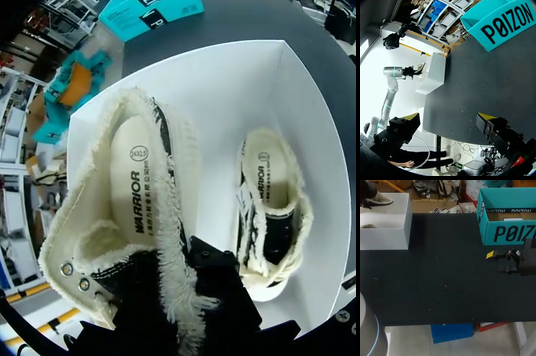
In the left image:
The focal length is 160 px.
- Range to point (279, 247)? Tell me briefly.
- Roughly 14.2 cm from the viewpoint.
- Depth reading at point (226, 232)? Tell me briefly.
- I'd estimate 23.1 cm.
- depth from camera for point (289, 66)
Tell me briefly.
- 11.4 cm or so.
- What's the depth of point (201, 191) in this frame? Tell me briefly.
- Point (201, 191) sits about 24.7 cm away.
